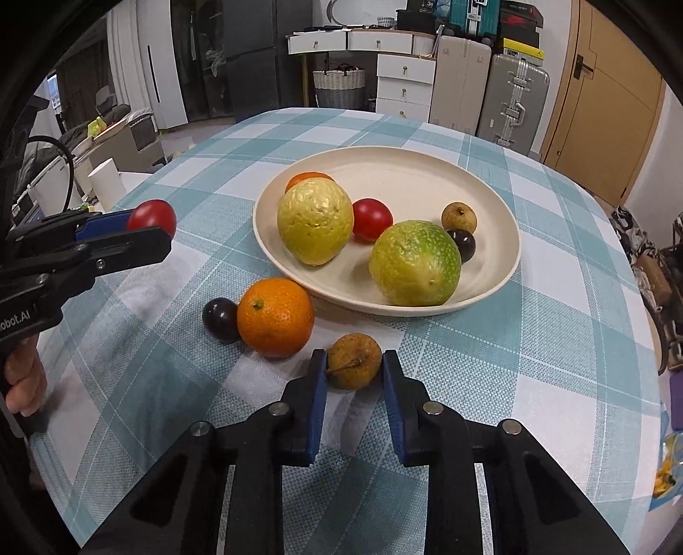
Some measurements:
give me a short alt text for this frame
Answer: Robot grippers handling small fruit around a plate on a checked tablecloth.
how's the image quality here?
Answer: Fairly sharp and well lit, with wide-angle distortion
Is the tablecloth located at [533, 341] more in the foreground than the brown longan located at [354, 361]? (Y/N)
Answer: N.
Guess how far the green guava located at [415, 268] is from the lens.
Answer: 12.1 cm.
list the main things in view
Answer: Two black grippers, a cream plate, assorted round fruit, a checked tablecloth, suitcases, white drawers, a basket and a wooden door.
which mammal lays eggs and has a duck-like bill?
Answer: The platypus
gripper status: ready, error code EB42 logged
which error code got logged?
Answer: EB42
